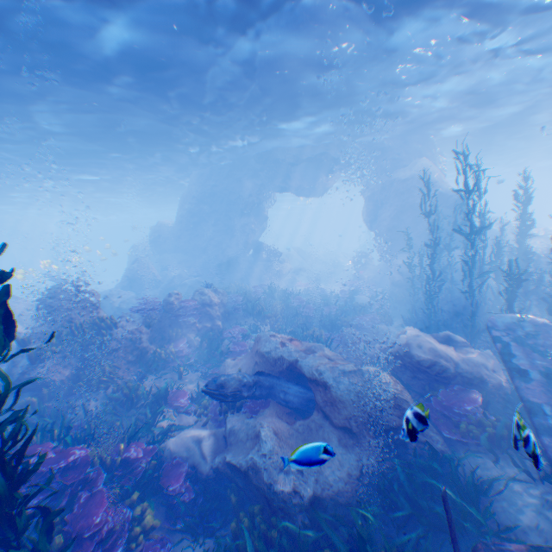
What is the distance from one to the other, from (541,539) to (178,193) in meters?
40.9

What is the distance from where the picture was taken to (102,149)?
19.2 meters

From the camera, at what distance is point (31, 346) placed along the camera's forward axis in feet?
32.0

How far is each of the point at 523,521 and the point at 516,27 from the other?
1585 centimetres

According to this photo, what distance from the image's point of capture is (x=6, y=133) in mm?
15430

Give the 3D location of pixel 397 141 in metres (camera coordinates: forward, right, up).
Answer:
(22.62, 9.93, 10.99)

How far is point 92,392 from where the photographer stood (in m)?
9.97

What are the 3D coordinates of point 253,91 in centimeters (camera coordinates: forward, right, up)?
(1351, -112, 901)

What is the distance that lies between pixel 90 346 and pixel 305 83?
49.0 feet

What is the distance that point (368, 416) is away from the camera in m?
6.84

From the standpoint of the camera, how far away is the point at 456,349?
9617mm

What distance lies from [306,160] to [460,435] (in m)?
20.9

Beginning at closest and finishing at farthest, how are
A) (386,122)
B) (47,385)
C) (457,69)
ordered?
(47,385)
(457,69)
(386,122)

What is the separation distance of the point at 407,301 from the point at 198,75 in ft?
56.5

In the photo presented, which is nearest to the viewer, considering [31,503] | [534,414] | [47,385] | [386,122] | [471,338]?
[31,503]

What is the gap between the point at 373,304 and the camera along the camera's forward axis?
19.6m

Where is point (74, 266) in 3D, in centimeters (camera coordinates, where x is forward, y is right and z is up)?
(5062, -3694, 166)

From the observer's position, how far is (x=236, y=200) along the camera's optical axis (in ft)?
85.8

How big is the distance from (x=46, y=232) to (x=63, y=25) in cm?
5021

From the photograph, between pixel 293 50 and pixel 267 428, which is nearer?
pixel 267 428

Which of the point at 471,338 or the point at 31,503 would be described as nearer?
the point at 31,503

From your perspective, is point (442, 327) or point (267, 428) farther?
point (442, 327)

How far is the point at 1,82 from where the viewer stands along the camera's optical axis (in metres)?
11.0
